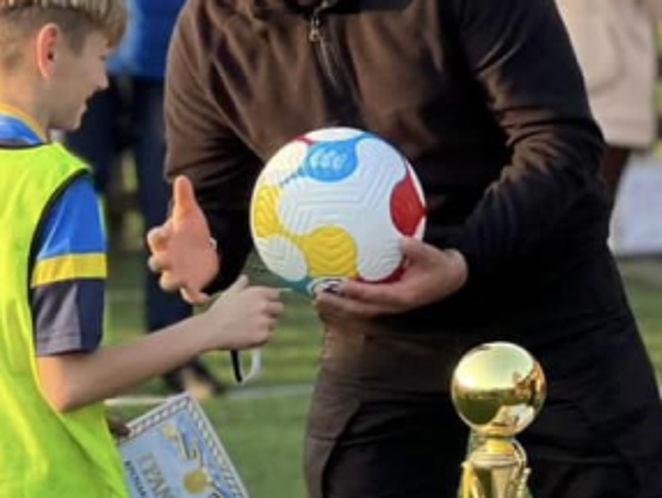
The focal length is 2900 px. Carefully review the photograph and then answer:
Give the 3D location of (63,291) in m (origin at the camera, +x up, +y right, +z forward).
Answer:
(-0.06, -0.40, 4.39)

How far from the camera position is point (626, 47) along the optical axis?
10.2 m

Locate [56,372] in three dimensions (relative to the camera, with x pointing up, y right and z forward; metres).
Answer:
(-0.19, -0.41, 4.38)

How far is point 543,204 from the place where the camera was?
4793 mm

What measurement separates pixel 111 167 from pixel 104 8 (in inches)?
300

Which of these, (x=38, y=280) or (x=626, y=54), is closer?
(x=38, y=280)

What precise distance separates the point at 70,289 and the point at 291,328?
7.71 m

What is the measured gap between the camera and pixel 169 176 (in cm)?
525

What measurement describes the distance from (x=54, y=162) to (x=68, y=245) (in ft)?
0.46

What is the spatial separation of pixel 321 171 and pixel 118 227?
9.48 meters

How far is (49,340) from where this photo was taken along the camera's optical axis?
437 centimetres

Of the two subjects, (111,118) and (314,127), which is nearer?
(314,127)

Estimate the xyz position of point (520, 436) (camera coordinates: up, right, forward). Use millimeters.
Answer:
(-330, 332, 5090)

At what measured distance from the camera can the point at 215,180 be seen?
5220mm

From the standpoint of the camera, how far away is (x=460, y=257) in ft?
15.4

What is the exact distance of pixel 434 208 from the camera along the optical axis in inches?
198

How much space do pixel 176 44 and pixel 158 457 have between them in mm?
817

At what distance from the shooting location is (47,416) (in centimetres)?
444

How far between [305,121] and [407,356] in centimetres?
44

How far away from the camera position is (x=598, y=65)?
10095 mm
